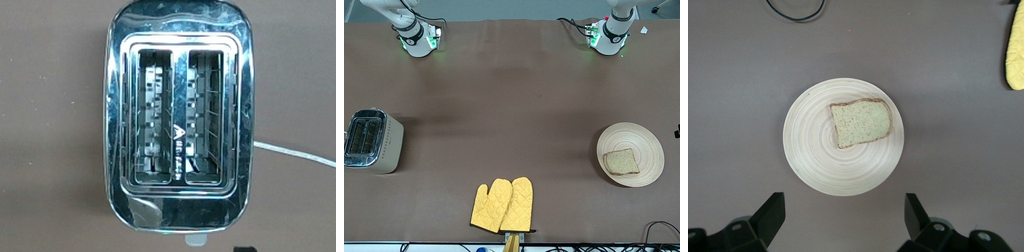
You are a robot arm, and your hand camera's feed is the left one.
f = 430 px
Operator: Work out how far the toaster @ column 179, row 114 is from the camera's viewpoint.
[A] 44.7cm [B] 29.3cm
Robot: [A] 44.7cm
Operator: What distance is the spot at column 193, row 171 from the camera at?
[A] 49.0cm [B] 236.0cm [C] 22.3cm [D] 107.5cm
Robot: [A] 49.0cm
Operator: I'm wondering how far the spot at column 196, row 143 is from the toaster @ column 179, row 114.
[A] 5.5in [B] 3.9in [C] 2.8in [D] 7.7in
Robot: [C] 2.8in
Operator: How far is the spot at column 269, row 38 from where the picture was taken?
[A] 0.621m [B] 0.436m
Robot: [A] 0.621m
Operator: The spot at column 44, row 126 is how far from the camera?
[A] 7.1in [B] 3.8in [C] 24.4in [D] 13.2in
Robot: [C] 24.4in
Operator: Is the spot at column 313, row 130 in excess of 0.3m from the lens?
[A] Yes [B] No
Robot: [A] Yes
